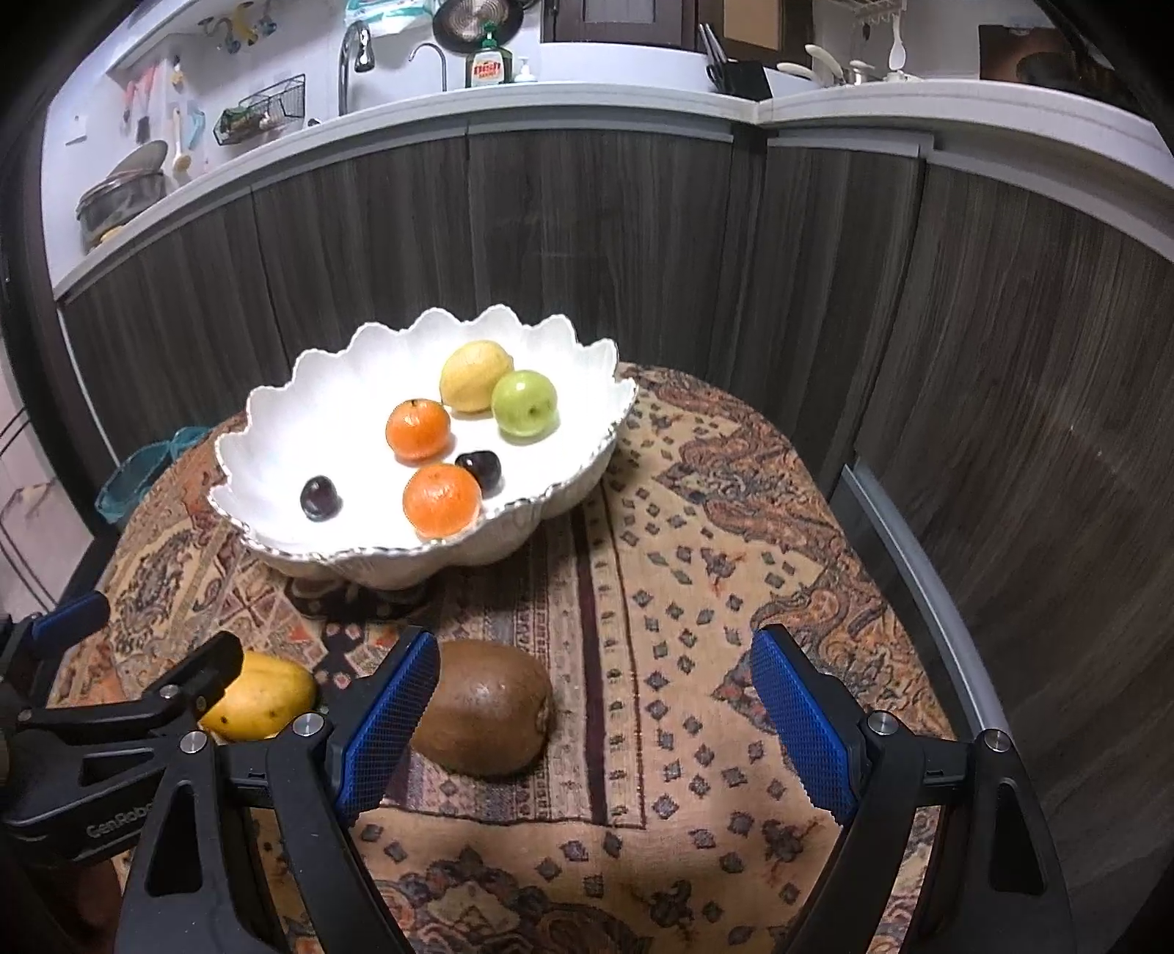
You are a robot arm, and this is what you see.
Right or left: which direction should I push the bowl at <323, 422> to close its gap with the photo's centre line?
right
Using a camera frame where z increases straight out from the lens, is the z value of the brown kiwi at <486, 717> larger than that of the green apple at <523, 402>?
no
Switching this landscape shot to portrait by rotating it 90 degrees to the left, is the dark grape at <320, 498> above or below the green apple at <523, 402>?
below
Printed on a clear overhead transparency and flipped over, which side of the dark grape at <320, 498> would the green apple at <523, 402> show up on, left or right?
left
